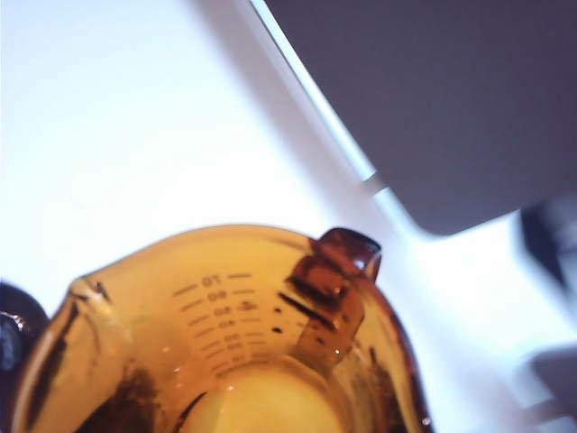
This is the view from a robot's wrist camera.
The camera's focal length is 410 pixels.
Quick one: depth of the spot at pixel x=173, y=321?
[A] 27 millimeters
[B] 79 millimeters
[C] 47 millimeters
[B]
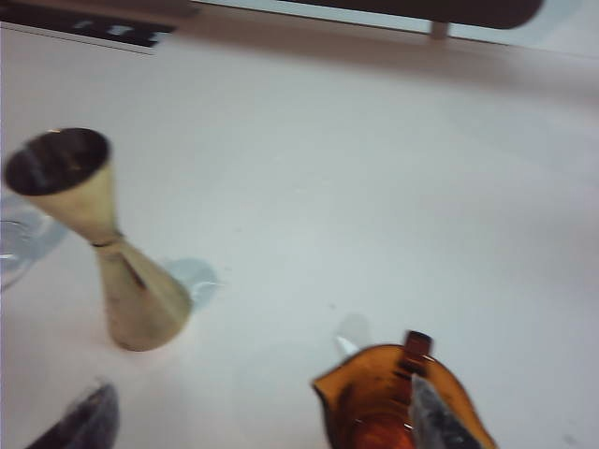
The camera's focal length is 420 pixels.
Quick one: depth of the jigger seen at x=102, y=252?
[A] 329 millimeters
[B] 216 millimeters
[B]
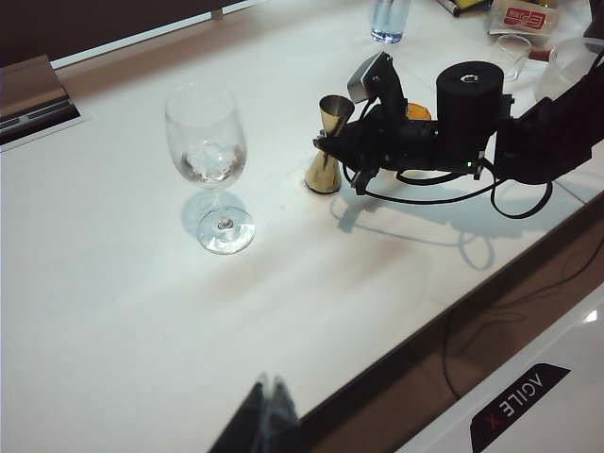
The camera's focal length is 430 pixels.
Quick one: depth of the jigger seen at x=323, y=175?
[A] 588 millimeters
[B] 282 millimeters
[A]
